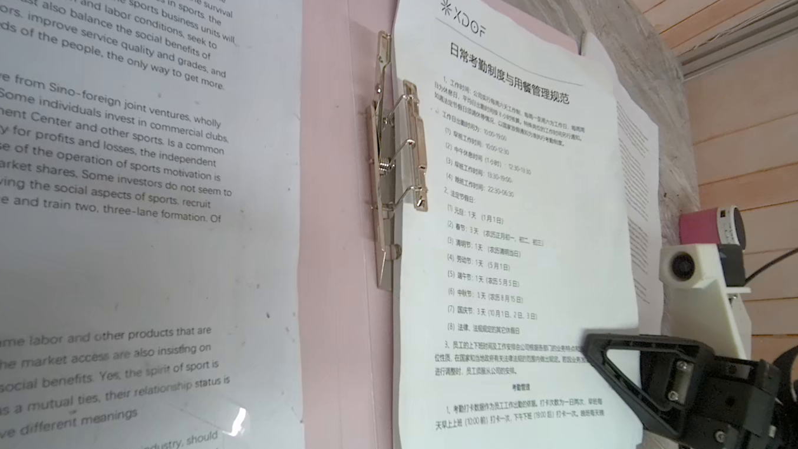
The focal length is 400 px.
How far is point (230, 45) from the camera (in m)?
0.180
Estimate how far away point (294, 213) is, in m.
0.188
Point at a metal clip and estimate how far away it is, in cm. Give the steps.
Location: (388, 131)
Edges: (369, 161), (426, 158)
Apparent span = √((426 - 369)² + (161 - 158)²) = 57 px
True span ≈ 3.1 cm
Depth = focal length × true span / apparent span = 400 × 3.1 / 57 = 21.8 cm
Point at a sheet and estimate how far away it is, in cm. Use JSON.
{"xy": [62, 42], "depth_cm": 14.2}
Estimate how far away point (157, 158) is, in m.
0.155
